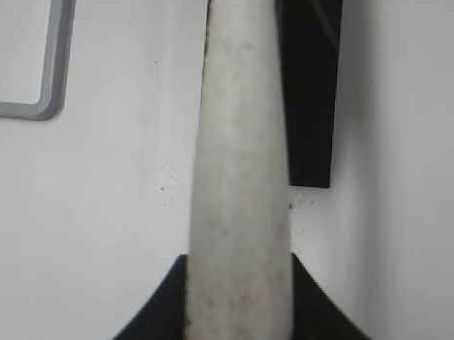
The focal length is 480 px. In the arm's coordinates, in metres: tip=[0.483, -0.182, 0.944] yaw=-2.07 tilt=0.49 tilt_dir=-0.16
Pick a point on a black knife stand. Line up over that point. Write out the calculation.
Black knife stand: pixel (312, 80)
Spot straight below the gripper: (238, 292)
Error right in the picture ≈ 0.019 m
Error up in the picture ≈ 0.093 m
Picture right, in the arm's axes = (cos(yaw), sin(yaw)) = (cos(-2.07), sin(-2.07)) = (-0.479, -0.878)
Picture up, in the arm's axes = (-sin(yaw), cos(yaw)) = (0.878, -0.479)
Move = error right × picture right + error up × picture up = 0.019 × (-0.479, -0.878) + 0.093 × (0.878, -0.479) = (0.073, -0.061) m
New position = tip + move = (0.483, -0.182) + (0.073, -0.061) = (0.556, -0.243) m
Distance to move = √(0.073² + (-0.061)²) = 0.095 m
Lined up to begin with (within 0.02 m)? 0.095 ≥ 0.02, so no
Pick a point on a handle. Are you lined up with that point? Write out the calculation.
Handle: pixel (236, 189)
Spot straight below the gripper: (238, 292)
Error right in the picture ≈ 0.007 m
Error up in the picture ≈ 0.024 m
Picture right, in the arm's axes = (cos(yaw), sin(yaw)) = (cos(-2.07), sin(-2.07)) = (-0.479, -0.878)
Picture up, in the arm's axes = (-sin(yaw), cos(yaw)) = (0.878, -0.479)
Move = error right × picture right + error up × picture up = 0.007 × (-0.479, -0.878) + 0.024 × (0.878, -0.479) = (0.018, -0.018) m
New position = tip + move = (0.483, -0.182) + (0.018, -0.018) = (0.501, -0.200) m
Distance to move = √(0.018² + (-0.018)²) = 0.025 m
Lined up (within 0.02 m)? 0.025 ≥ 0.02, so no
